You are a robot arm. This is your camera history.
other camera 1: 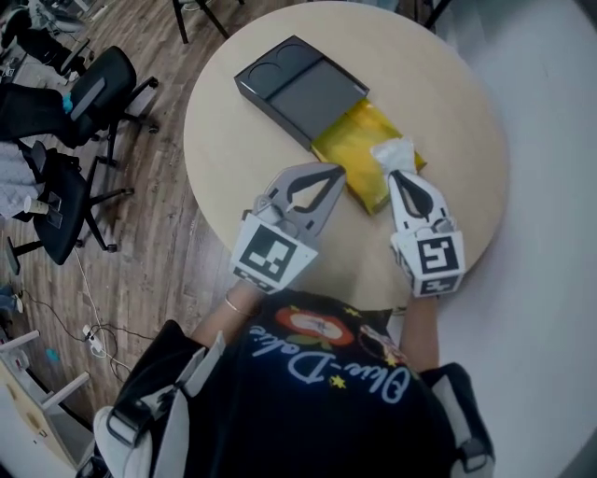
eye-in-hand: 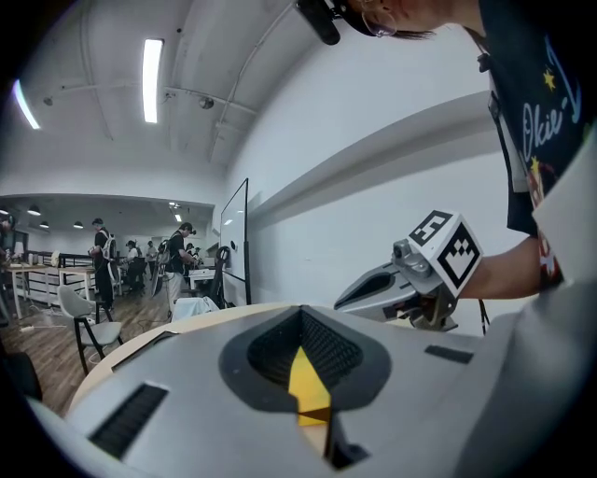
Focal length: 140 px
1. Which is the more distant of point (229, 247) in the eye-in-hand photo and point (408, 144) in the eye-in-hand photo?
point (229, 247) in the eye-in-hand photo
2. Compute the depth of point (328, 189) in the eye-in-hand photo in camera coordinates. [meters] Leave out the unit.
0.84
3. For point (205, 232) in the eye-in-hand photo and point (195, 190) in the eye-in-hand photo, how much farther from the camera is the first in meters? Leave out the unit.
2.53
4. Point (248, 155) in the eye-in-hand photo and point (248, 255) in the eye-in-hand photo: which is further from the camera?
point (248, 155) in the eye-in-hand photo
